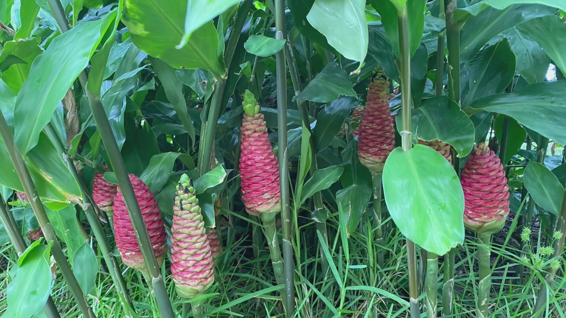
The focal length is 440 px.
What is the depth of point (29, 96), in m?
0.565
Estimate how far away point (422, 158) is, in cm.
51.3
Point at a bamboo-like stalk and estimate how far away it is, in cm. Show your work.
Pixel: (94, 223)
Edges: (50, 122), (133, 313)
Span in the image = √((133 − 50)² + (313 − 122)²) = 208 px
Physical span ≈ 33.3 cm
Depth = focal length × physical span / span in the image = 440 × 33.3 / 208 = 70.4 cm
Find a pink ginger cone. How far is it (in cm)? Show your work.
Pixel: (257, 162)
Edges: (248, 91), (263, 211)
Span in the image = √((263 − 248)² + (211 − 91)²) = 121 px
Physical span ≈ 18.1 cm
Depth = focal length × physical span / span in the image = 440 × 18.1 / 121 = 65.8 cm
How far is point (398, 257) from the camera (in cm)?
90.8
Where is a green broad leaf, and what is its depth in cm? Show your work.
Pixel: (53, 79)
Edges: (14, 140), (108, 14)
Span in the image = √((108 − 14)² + (140 − 14)²) = 157 px
Physical span ≈ 19.3 cm
Depth = focal length × physical span / span in the image = 440 × 19.3 / 157 = 54.1 cm
